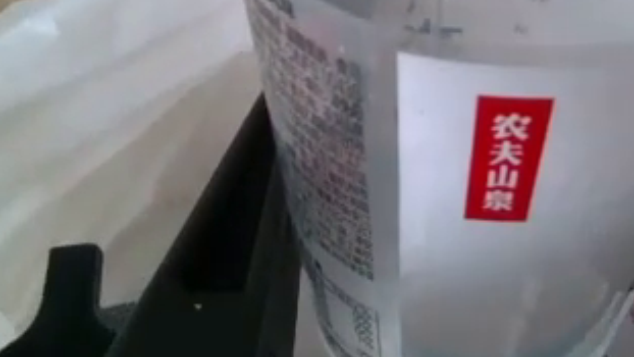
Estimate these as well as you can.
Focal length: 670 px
Nearer to camera: point x=66, y=92, or point x=590, y=192?
Point x=590, y=192
Nearer to camera: point x=133, y=229, or point x=563, y=176?
Point x=563, y=176
Nearer to camera: point x=359, y=164, or point x=208, y=62?
Point x=359, y=164
Checking: how far is point x=484, y=123 from my camera right now?
6.1 cm
How far is it from point x=484, y=123 over to point x=66, y=92?
17.4 cm
